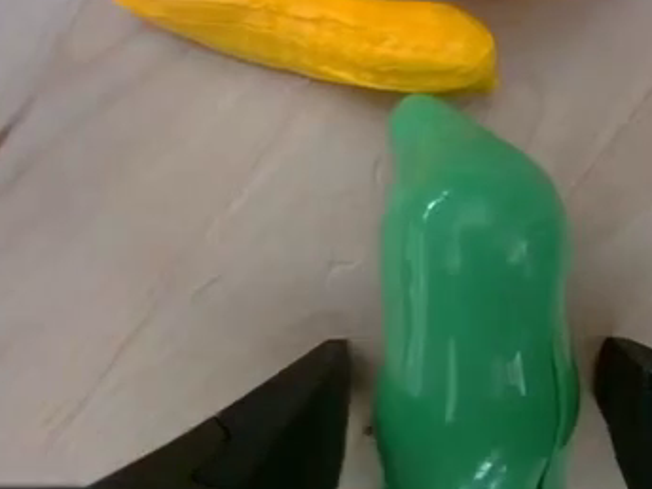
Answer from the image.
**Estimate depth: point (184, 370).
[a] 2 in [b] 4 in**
[b] 4 in

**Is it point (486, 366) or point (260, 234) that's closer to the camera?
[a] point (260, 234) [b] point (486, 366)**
[b] point (486, 366)

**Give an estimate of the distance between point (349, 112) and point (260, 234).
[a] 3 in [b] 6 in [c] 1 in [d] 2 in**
[c] 1 in

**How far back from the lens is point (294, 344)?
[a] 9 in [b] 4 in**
[b] 4 in

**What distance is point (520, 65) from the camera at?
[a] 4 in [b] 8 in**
[a] 4 in

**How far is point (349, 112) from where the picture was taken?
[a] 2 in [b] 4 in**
[b] 4 in

